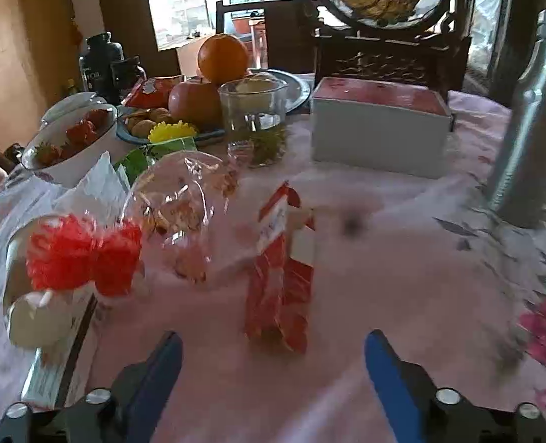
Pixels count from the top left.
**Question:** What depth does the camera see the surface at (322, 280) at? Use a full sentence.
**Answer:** Measured from the camera, the surface at (322, 280) is 208 mm away.

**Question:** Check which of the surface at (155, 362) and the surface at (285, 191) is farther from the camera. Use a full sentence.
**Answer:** Checking the surface at (155, 362) against the surface at (285, 191), the farther from the camera turns out to be the surface at (285, 191).

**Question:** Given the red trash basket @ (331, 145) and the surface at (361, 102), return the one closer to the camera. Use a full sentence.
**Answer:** I can't find the red trash basket in this picture.

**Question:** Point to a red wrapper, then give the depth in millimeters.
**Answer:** (281, 276), 164 mm

